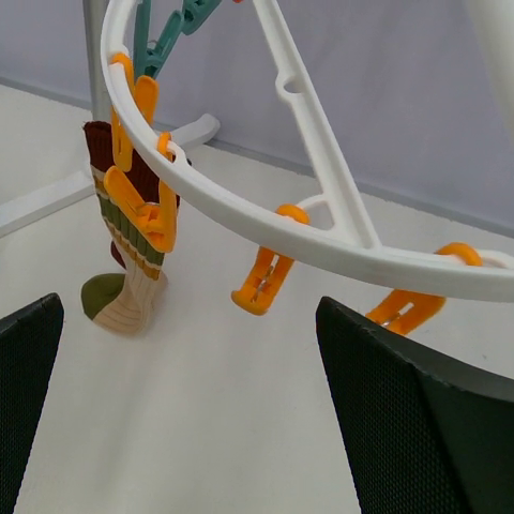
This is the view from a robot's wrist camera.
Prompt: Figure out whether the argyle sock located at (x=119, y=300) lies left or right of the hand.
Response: left

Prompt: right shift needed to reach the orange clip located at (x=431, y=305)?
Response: yep

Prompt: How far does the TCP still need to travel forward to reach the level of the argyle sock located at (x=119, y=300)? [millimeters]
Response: 175 millimeters

